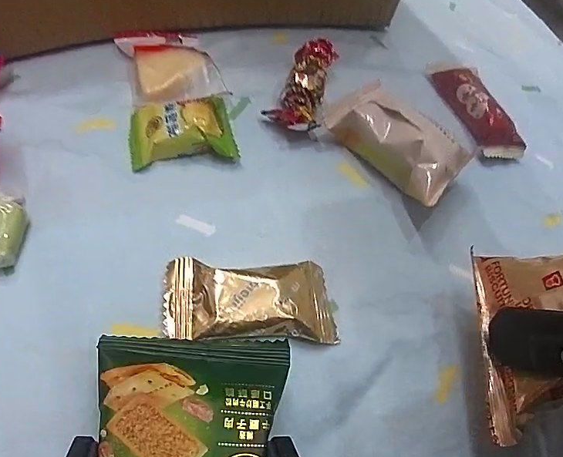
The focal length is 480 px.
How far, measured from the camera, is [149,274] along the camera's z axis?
0.160 m

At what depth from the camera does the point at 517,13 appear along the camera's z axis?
364mm

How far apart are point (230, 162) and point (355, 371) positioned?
0.095 metres

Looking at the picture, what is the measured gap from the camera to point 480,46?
0.303 m

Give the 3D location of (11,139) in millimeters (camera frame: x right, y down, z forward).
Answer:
(-113, -43, 179)

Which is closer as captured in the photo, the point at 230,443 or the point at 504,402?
the point at 230,443

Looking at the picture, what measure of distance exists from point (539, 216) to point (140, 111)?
198 mm

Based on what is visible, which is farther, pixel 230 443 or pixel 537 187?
pixel 537 187

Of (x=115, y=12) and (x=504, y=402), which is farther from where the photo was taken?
(x=115, y=12)

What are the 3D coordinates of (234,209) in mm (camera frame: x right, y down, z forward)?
(-18, -7, 181)

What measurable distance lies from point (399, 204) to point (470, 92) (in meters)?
0.092

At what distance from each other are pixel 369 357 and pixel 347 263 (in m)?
0.037

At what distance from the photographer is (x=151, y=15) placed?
0.715 feet

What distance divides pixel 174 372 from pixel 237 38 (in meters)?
0.190

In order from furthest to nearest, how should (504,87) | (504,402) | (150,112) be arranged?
(504,87)
(150,112)
(504,402)

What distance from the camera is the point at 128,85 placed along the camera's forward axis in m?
0.207

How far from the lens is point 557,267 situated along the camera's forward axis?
0.143 meters

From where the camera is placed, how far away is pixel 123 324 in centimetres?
14.7

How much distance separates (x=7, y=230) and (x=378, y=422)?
14.6 cm

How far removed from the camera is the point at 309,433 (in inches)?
5.57

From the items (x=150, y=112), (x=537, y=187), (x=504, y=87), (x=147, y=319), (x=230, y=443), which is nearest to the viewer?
(x=230, y=443)

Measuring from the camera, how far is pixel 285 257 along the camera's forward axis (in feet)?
0.573

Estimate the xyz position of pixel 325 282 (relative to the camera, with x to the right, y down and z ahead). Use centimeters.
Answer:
(1.6, 1.9, 17.3)
